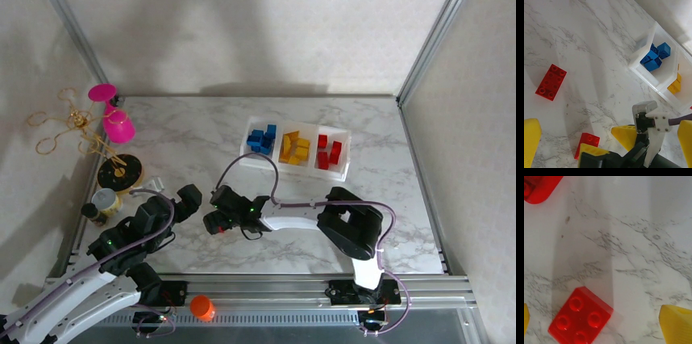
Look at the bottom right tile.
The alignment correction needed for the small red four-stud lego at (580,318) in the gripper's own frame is 0.4 inches to the left and 0.4 inches down.
